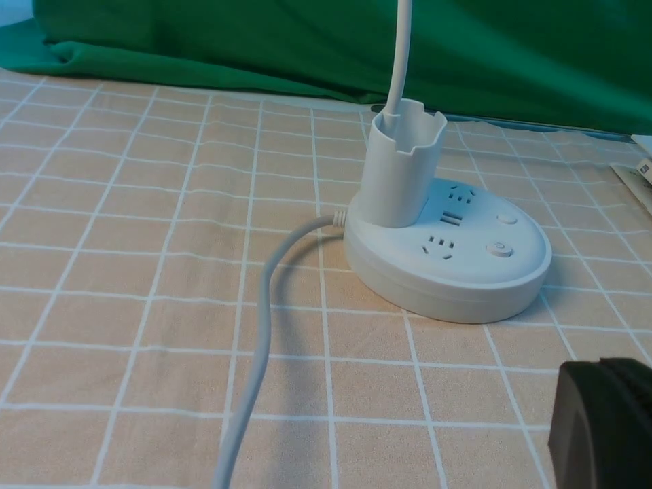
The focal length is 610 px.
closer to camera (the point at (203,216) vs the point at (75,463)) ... The point at (75,463).
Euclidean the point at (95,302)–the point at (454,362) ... 194 millimetres.
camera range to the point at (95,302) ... 334 millimetres.
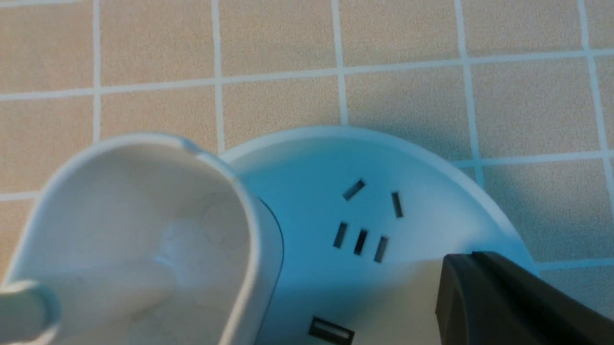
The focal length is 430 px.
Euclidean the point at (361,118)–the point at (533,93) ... 59 millimetres.
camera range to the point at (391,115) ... 151 millimetres.
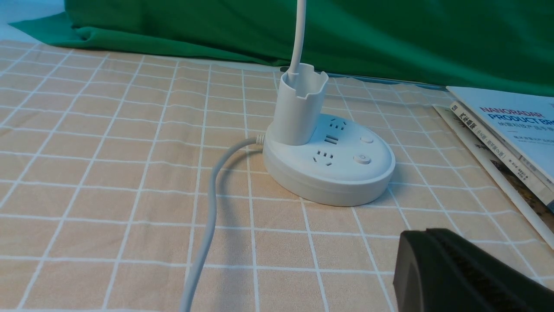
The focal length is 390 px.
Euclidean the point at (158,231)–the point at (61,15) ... 535 millimetres.
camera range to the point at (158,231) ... 300 millimetres.
